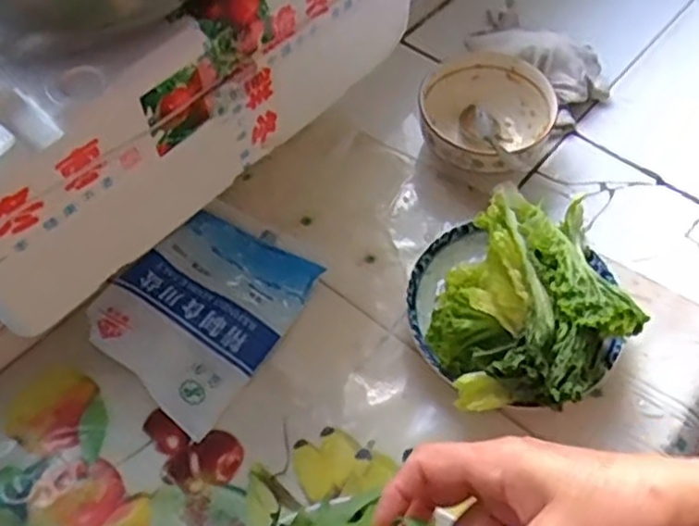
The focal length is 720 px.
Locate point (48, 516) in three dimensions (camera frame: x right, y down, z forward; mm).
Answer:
(-189, 159, 454)

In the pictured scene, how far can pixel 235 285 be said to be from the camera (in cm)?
54.2

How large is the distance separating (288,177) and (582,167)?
256mm

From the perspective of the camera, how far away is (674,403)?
0.500 m

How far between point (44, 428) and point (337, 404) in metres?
0.199

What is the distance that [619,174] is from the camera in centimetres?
61.2

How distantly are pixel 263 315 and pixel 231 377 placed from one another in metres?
0.053

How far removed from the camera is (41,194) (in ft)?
1.095

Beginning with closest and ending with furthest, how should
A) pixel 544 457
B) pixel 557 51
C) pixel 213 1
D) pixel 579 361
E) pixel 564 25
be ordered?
pixel 544 457 → pixel 213 1 → pixel 579 361 → pixel 557 51 → pixel 564 25

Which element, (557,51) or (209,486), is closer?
(209,486)

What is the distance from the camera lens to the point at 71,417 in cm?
49.5

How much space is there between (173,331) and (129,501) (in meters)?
0.115

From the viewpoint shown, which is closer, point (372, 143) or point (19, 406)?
point (19, 406)

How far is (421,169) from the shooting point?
0.621 metres

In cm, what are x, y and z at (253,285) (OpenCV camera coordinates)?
(-7.2, 1.7, 54.6)

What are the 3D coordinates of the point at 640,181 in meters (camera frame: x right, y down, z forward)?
(0.241, -0.067, 0.598)

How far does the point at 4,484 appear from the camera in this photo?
1.530ft

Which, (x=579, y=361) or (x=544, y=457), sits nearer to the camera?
(x=544, y=457)

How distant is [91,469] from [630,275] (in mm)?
414

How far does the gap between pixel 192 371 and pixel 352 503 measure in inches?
5.74

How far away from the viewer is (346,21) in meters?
0.440

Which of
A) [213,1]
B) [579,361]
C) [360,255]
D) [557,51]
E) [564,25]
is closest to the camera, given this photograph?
[213,1]

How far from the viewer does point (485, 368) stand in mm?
472
